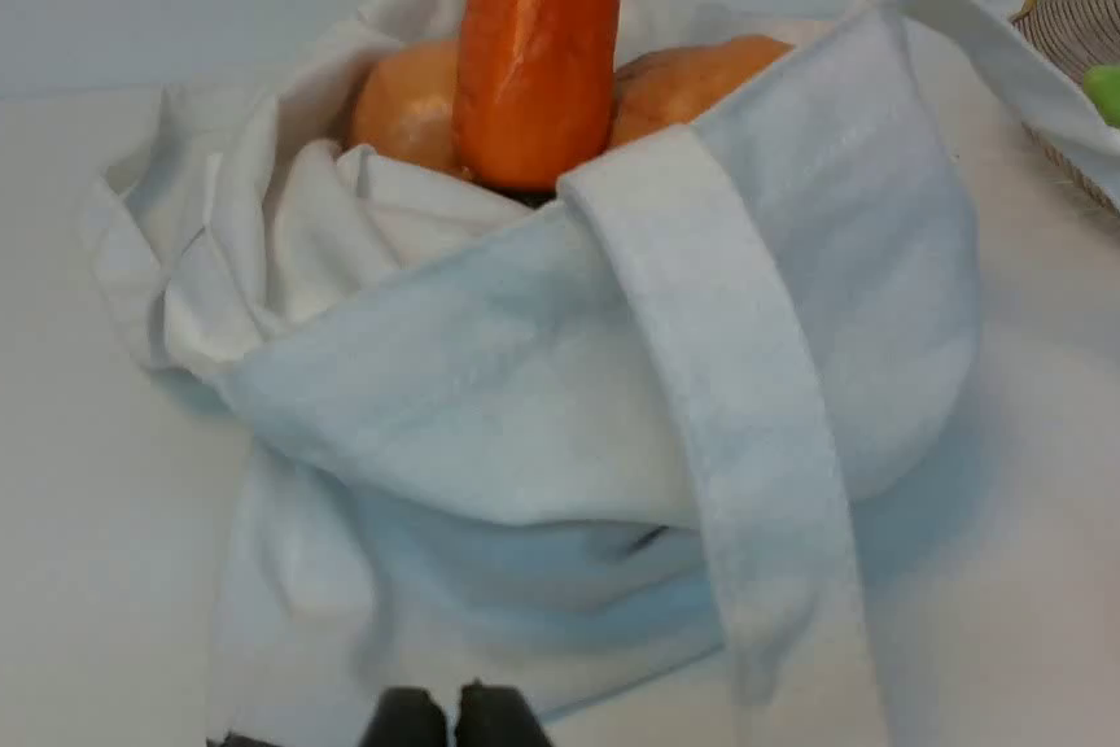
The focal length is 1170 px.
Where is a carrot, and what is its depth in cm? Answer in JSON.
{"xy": [538, 43], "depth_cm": 27.4}
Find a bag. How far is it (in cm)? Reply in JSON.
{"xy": [583, 397], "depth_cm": 24.4}
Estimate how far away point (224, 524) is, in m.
0.340
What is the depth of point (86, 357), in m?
0.400
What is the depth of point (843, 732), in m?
0.207
